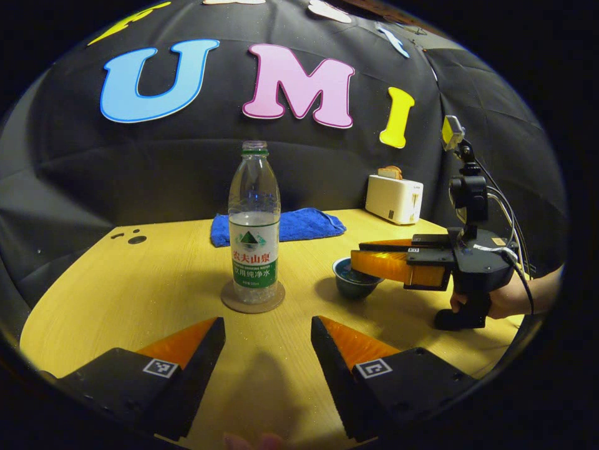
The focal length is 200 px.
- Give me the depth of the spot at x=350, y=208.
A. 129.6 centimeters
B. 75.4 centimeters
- B.
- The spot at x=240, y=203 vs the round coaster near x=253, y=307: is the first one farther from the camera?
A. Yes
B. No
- B.
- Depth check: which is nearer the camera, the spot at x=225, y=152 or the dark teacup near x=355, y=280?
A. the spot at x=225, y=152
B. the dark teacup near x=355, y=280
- B.
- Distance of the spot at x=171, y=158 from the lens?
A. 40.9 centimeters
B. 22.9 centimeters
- A.
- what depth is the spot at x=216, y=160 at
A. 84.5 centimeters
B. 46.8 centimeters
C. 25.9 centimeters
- B.
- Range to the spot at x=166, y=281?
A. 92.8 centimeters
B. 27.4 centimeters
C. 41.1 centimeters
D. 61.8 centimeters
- B.
